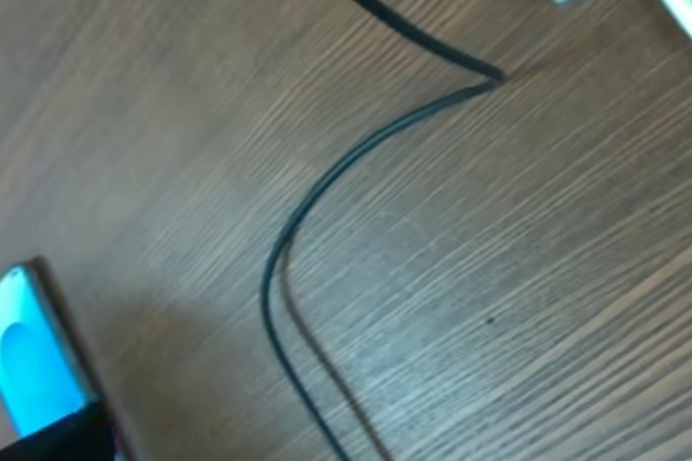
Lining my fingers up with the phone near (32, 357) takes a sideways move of 9.2 inches to the left.
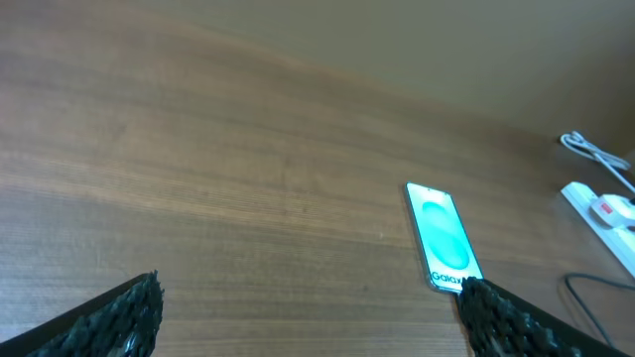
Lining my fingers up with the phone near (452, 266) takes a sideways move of 5.6 inches to the right.
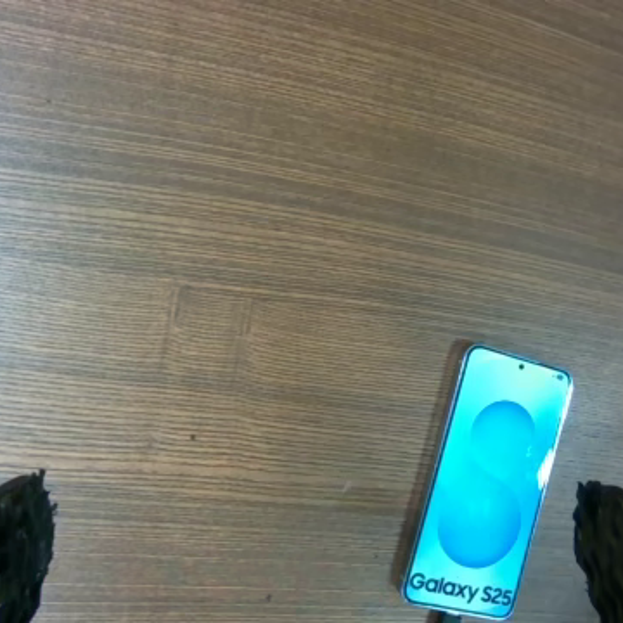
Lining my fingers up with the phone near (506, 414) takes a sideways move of 4.0 inches to the right.
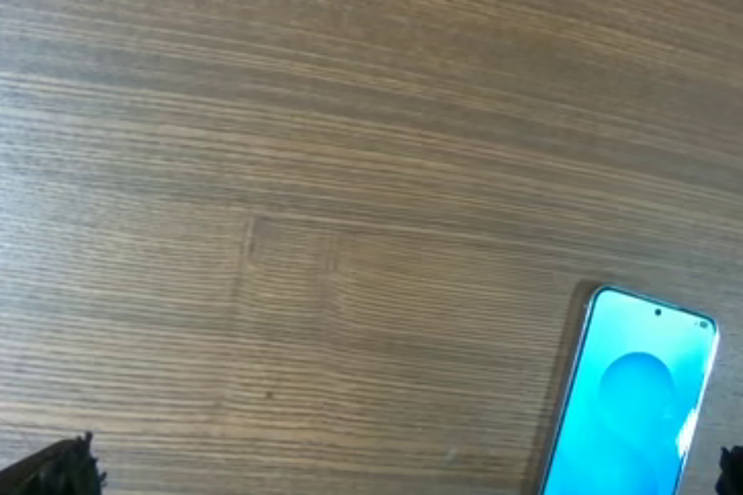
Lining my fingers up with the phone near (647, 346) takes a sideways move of 4.2 inches to the right.
